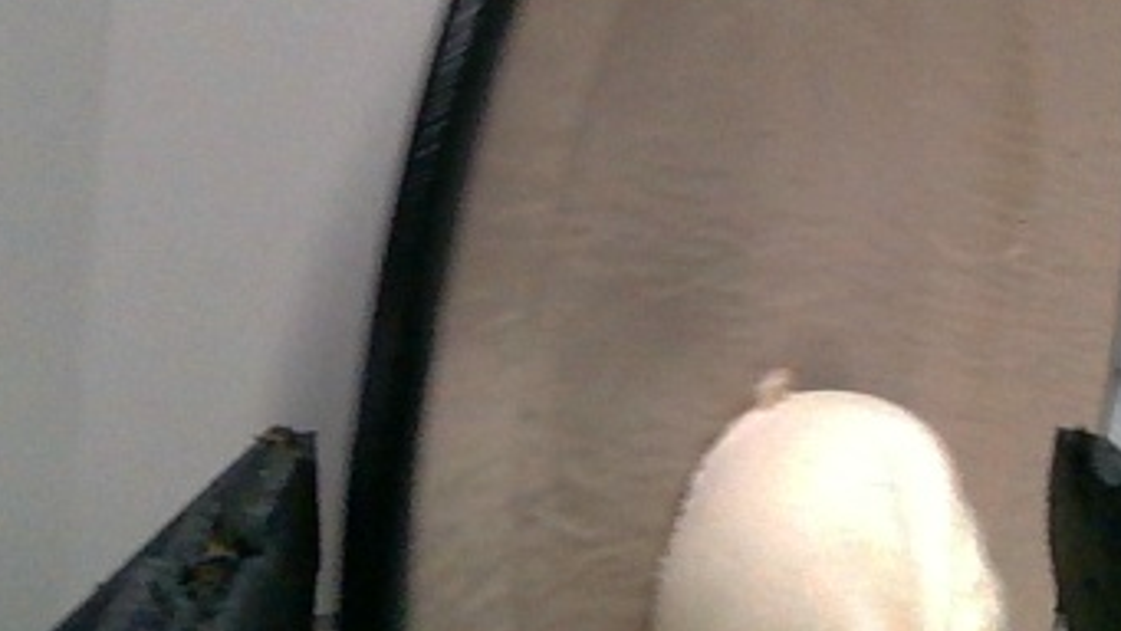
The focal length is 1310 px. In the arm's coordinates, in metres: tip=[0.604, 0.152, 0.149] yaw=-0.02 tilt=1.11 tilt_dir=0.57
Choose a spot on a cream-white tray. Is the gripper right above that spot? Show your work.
Cream-white tray: at (133, 27)
Spot straight below the gripper: (151, 396)
Error right in the picture ≈ -0.006 m
Error up in the picture ≈ 0.036 m
Picture right, in the arm's axes = (cos(yaw), sin(yaw)) = (cos(-0.02), sin(-0.02)) = (1.000, -0.020)
Picture up, in the arm's axes = (-sin(yaw), cos(yaw)) = (0.020, 1.000)
Move = error right × picture right + error up × picture up = -0.006 × (1.000, -0.020) + 0.036 × (0.020, 1.000) = (-0.005, 0.036) m
New position = tip + move = (0.604, 0.152) + (-0.005, 0.036) = (0.599, 0.188) m
Distance to move = √((-0.005)² + 0.036²) = 0.036 m
Lined up (within 0.02 m)? 0.036 ≥ 0.02, so no
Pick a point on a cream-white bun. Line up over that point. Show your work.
Cream-white bun: at (826, 606)
Spot straight below the gripper: (151, 396)
Error right in the picture ≈ 0.065 m
Error up in the picture ≈ -0.030 m
Picture right, in the arm's axes = (cos(yaw), sin(yaw)) = (cos(-0.02), sin(-0.02)) = (1.000, -0.020)
Picture up, in the arm's axes = (-sin(yaw), cos(yaw)) = (0.020, 1.000)
Move = error right × picture right + error up × picture up = 0.065 × (1.000, -0.020) + (-0.030) × (0.020, 1.000) = (0.064, -0.031) m
New position = tip + move = (0.604, 0.152) + (0.064, -0.031) = (0.668, 0.121) m
Distance to move = √(0.064² + (-0.031)²) = 0.071 m
Lined up already (within 0.02 m)? 0.071 ≥ 0.02, so no
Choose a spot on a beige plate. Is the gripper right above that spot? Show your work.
Beige plate: at (820, 60)
Spot straight below the gripper: (151, 396)
Error right in the picture ≈ 0.095 m
Error up in the picture ≈ 0.041 m
Picture right, in the arm's axes = (cos(yaw), sin(yaw)) = (cos(-0.02), sin(-0.02)) = (1.000, -0.020)
Picture up, in the arm's axes = (-sin(yaw), cos(yaw)) = (0.020, 1.000)
Move = error right × picture right + error up × picture up = 0.095 × (1.000, -0.020) + 0.041 × (0.020, 1.000) = (0.096, 0.039) m
New position = tip + move = (0.604, 0.152) + (0.096, 0.039) = (0.700, 0.191) m
Distance to move = √(0.096² + 0.039²) = 0.104 m
Lined up (within 0.02 m)? 0.104 ≥ 0.02, so no
